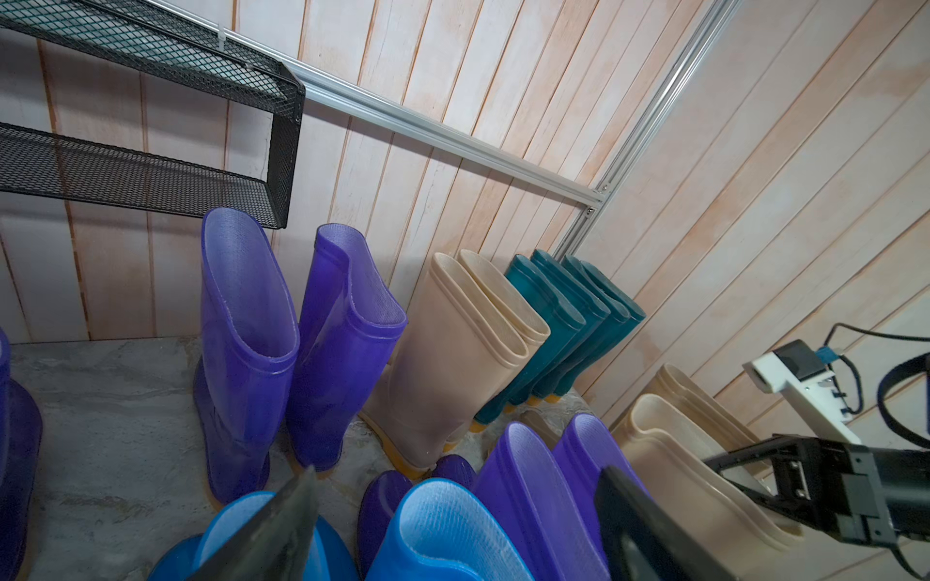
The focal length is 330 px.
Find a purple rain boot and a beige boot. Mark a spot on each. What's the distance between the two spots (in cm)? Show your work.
Purple rain boot: at (353, 319), depth ≈ 26.5 cm
Beige boot: at (463, 352), depth ≈ 35.0 cm
Gap across the image ≈ 9.8 cm
Depth gap = 35.0 - 26.5 = 8.5 cm
Total distance = sqrt(gap across the image^2 + depth gap^2) = sqrt(9.8^2 + 8.5^2) = 13.0 cm
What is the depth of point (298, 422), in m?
0.367
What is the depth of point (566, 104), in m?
0.624
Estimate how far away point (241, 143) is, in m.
0.402
